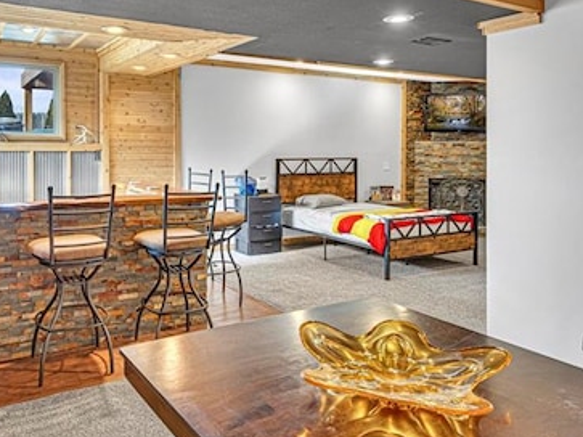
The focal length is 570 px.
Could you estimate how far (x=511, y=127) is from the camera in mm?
3918

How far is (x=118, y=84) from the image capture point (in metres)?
7.73

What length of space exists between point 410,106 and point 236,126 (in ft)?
11.8

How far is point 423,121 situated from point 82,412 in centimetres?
905

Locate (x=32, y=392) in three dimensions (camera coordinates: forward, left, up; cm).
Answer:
(325, 155, -105)

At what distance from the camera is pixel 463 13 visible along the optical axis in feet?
14.4

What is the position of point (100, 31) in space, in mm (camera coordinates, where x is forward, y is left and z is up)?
(4836, 1655, 1615)

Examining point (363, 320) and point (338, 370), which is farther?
point (363, 320)

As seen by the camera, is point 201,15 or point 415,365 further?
point 201,15

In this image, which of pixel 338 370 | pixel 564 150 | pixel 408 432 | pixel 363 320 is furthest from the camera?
pixel 564 150

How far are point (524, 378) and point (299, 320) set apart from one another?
0.75 metres

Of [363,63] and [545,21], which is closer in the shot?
[545,21]

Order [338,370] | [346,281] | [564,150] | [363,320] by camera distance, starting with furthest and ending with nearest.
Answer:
[346,281], [564,150], [363,320], [338,370]

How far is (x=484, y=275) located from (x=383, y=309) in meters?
5.30

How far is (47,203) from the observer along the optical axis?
11.9 feet

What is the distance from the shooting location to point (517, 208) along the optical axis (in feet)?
12.8

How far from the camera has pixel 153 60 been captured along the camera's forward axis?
6648 mm

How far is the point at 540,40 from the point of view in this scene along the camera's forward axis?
3753 millimetres

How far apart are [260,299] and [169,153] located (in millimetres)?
3375

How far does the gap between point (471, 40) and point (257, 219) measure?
3780mm

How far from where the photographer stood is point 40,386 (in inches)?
132

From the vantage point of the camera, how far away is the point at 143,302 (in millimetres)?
4255

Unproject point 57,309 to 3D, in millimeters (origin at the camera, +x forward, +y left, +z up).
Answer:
(3539, 1517, -587)
